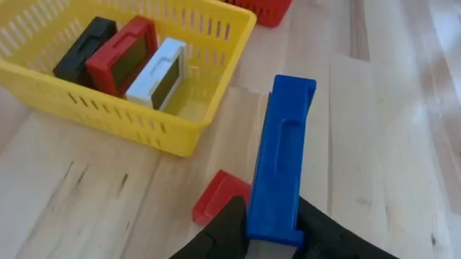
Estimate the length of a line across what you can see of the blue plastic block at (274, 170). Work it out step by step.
True size ≈ 1.3 cm
Edges: (256, 169), (300, 173)
Apparent size = √((300 − 256)² + (173 − 169)²) = 44 px
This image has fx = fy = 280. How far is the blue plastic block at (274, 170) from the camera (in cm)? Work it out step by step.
Depth = focal length × true size / apparent size = 280 × 1.3 / 44 = 8.3 cm
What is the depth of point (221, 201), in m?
0.167
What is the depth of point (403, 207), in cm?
20.2
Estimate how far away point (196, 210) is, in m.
0.161
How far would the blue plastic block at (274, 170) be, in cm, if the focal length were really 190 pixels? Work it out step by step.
Depth = focal length × true size / apparent size = 190 × 1.3 / 44 = 5.6 cm
